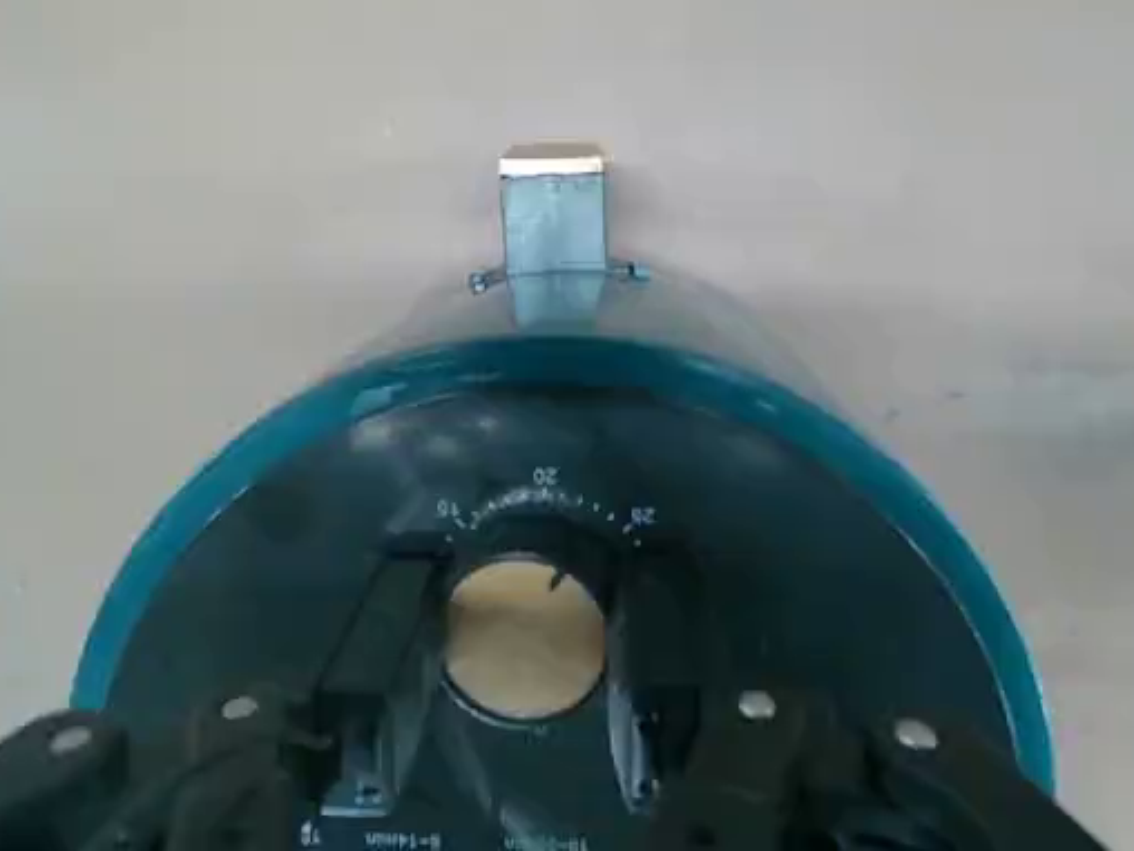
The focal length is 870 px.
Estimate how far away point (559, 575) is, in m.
0.151
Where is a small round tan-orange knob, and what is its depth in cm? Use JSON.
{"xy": [527, 633], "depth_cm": 15.2}
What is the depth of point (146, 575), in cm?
17.6
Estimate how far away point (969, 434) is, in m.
0.428
